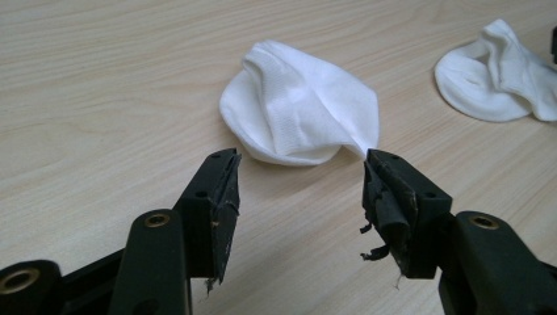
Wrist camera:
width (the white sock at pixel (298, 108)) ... 9.6 cm.
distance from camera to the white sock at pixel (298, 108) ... 15.4 cm.
